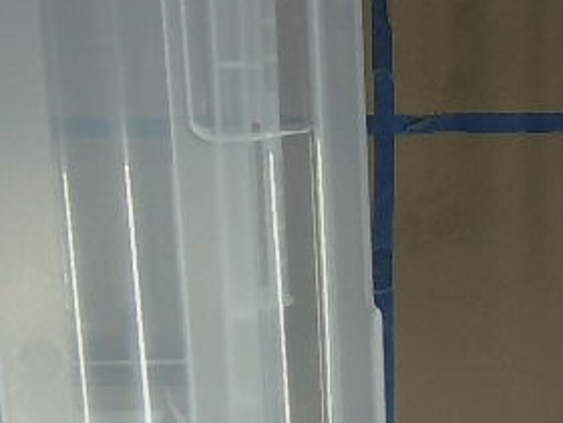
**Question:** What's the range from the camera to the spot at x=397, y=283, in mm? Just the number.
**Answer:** 471

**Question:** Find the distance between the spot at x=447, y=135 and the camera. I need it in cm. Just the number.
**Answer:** 45.9

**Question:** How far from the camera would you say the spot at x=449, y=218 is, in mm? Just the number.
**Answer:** 464

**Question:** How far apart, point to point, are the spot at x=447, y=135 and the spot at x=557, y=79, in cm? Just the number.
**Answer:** 6.1

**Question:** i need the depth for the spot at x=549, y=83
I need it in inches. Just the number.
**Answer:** 17.8

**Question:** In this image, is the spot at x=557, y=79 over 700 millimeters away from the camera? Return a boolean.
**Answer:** false

